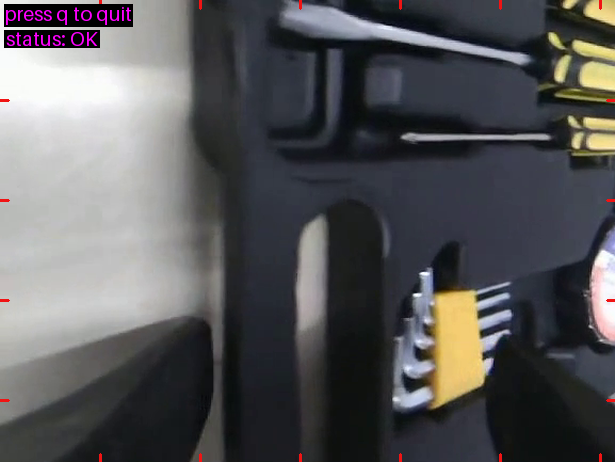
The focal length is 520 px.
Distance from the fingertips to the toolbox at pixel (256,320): 2.8 centimetres.
